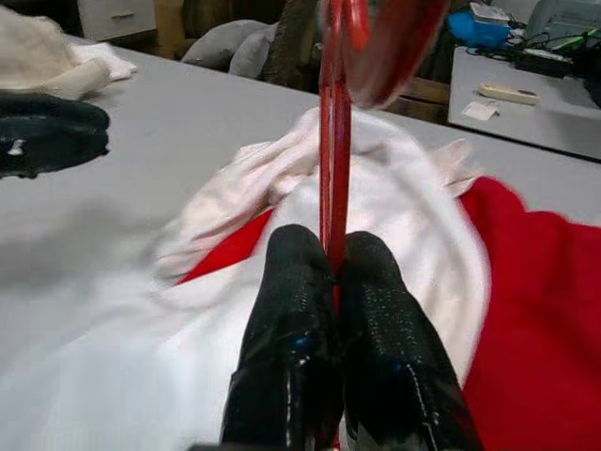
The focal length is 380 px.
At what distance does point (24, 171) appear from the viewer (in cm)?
21.7

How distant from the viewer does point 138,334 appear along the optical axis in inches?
8.14

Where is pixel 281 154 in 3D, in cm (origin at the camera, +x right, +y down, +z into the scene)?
(-1.6, -6.0, 34.2)

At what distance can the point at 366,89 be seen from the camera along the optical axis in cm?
6.3

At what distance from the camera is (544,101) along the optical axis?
3.300 feet

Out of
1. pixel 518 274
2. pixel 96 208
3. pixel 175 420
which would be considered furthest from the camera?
pixel 96 208

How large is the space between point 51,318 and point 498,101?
1.03m

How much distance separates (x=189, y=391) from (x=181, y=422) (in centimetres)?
1.3

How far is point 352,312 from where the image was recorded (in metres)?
0.07

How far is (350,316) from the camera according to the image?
0.07 metres

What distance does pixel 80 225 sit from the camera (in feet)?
1.14

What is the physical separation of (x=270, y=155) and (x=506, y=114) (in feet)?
2.51

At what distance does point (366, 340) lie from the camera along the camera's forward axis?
6.2cm

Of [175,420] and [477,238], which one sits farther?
[477,238]

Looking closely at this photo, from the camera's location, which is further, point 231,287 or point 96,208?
point 96,208

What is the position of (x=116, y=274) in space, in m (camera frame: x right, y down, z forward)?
(-0.148, 0.044, 0.309)

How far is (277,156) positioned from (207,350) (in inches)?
7.88
